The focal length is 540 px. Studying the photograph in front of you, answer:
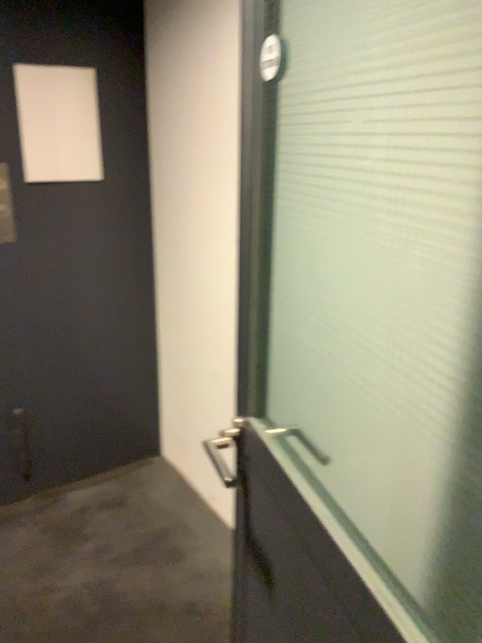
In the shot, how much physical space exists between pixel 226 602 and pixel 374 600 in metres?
1.42

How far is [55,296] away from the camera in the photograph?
2293 millimetres

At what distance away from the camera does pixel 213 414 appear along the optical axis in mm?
2279

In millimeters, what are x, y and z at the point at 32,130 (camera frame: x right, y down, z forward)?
(-787, -697, 2057)

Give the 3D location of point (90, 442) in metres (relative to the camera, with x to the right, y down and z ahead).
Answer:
(-0.71, 0.61, 2.58)

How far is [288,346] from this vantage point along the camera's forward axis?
0.85 meters

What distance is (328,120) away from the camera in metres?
0.71

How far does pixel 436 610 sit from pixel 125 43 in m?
2.17

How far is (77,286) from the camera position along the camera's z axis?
91.9 inches

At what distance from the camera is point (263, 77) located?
80 cm

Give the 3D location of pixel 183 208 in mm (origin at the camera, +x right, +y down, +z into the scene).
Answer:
(-223, -416, 2127)

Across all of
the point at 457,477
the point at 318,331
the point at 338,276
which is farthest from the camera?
the point at 318,331

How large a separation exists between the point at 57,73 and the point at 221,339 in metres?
1.19

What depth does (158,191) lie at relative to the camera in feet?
7.79

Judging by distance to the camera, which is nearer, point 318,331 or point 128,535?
point 318,331

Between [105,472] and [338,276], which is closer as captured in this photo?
[338,276]

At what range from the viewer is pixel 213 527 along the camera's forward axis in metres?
2.26

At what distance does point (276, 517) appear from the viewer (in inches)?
37.0

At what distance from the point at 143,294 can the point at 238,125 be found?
1.63 metres

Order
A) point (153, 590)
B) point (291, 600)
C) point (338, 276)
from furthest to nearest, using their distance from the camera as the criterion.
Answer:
point (153, 590) > point (291, 600) > point (338, 276)

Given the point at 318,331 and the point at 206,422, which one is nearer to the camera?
the point at 318,331

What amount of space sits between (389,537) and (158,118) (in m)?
1.98

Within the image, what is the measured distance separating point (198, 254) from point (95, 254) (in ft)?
1.65
